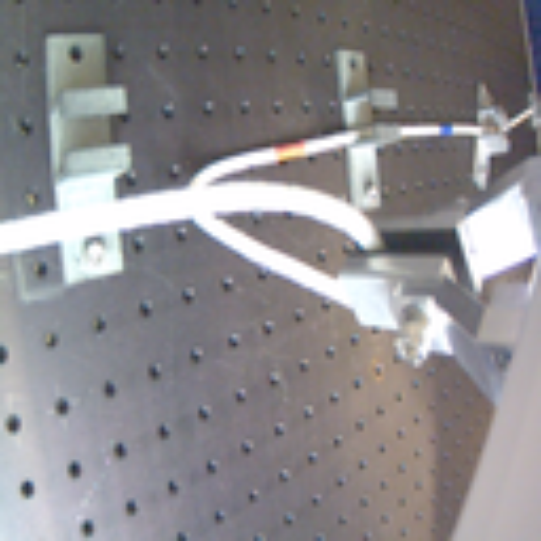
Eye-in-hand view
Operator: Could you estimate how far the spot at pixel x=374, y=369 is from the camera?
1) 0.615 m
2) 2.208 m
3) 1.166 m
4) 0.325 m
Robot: 4
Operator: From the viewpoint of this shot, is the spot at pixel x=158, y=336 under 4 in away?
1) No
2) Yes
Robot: 1
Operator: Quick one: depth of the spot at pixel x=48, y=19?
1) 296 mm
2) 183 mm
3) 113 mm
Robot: 2
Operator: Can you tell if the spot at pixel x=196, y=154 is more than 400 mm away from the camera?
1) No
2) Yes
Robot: 1
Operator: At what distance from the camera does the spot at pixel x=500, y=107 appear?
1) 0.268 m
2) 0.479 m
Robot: 2
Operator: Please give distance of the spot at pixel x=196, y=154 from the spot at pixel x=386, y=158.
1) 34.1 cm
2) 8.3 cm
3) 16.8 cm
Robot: 3
